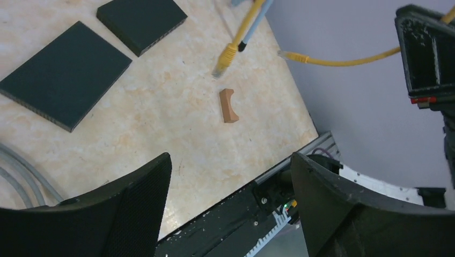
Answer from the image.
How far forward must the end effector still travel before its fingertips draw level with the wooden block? 27.1 cm
